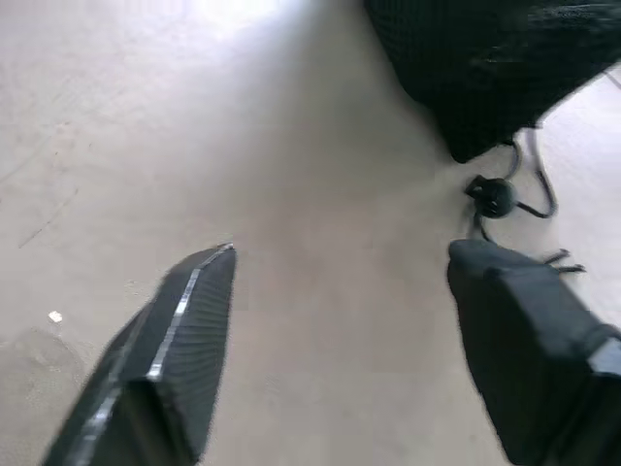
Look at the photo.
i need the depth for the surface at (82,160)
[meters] ~0.190 meters
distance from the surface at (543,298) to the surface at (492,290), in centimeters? ~0.9 centimeters
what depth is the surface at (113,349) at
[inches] ~2.6 inches
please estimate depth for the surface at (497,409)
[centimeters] ~7.5 centimeters
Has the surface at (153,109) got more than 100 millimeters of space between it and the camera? yes
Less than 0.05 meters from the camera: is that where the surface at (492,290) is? no
